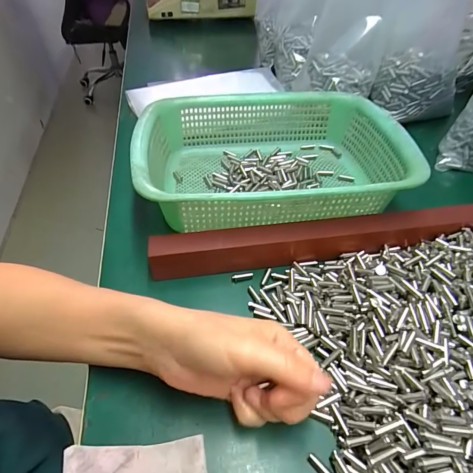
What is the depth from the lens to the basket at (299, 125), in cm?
39.8
